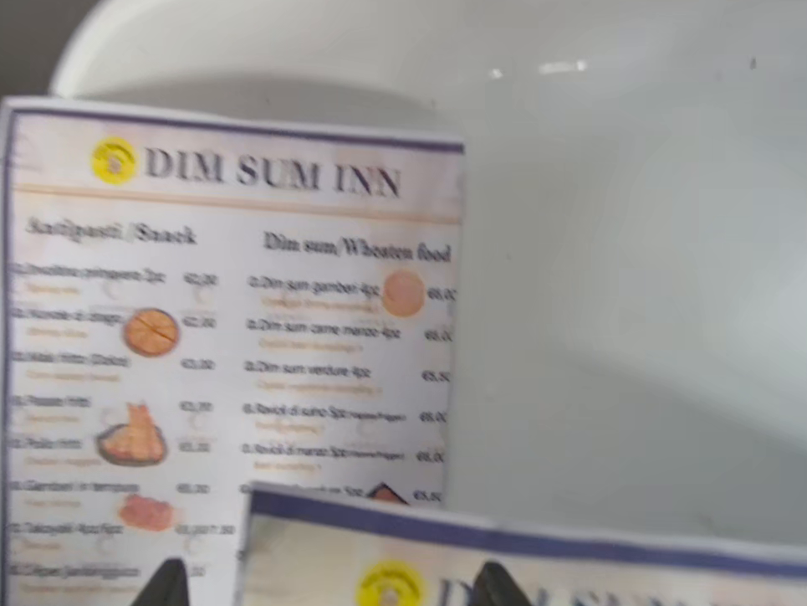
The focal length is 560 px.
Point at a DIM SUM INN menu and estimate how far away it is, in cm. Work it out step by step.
Location: (224, 292)
Edge pixels: (2, 430), (444, 434)
Size in the image = √((444 - 2)² + (434 - 430)²) = 442 px
Actual size ≈ 13.7 cm
Distance = focal length × actual size / size in the image = 560 × 13.7 / 442 = 17.4 cm
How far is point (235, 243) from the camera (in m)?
0.167
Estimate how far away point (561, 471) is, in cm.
16.9
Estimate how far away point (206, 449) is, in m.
0.176
